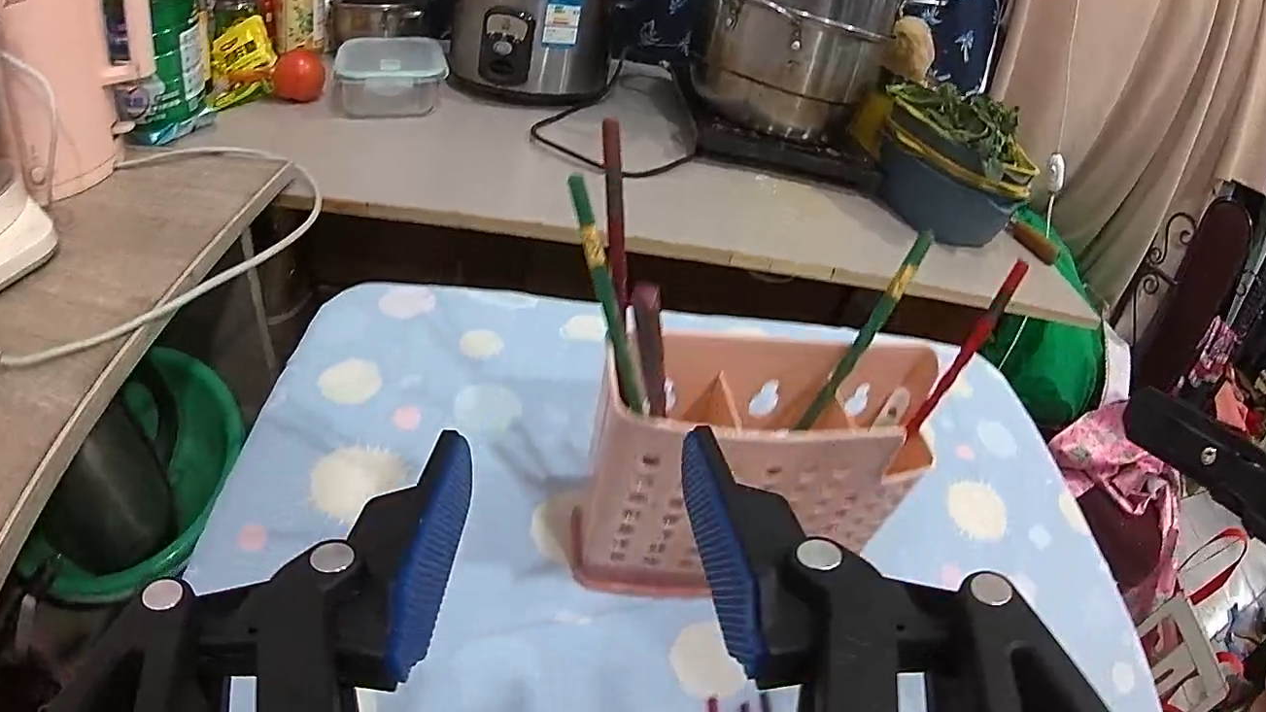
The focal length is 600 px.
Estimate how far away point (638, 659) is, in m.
0.28
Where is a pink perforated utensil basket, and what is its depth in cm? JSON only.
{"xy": [844, 472], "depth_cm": 25.2}
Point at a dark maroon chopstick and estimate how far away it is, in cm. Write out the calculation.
Position in the image: (612, 126)
Edges: (609, 117), (622, 317)
Span in the image = √((622 − 609)² + (317 − 117)²) = 200 px
Actual span ≈ 8.8 cm
Depth = focal length × actual span / span in the image = 600 × 8.8 / 200 = 26.4 cm
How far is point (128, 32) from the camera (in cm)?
42.6
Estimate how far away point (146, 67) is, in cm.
45.4
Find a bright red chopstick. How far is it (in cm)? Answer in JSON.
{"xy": [990, 319], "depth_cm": 27.6}
